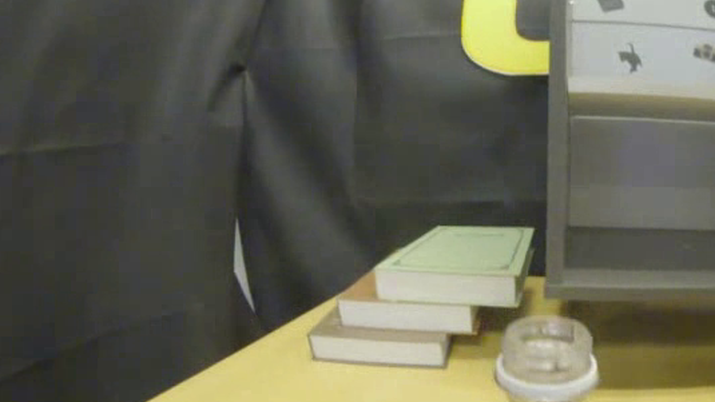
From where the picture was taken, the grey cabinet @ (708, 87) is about 11 in away.
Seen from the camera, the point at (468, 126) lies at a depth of 32 in.
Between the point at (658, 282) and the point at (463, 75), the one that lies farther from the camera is the point at (463, 75).
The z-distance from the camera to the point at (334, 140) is 38 in.
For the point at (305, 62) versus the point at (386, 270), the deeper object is the point at (305, 62).
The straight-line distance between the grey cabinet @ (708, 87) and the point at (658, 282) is 9 in.
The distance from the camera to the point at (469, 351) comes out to 19 in.
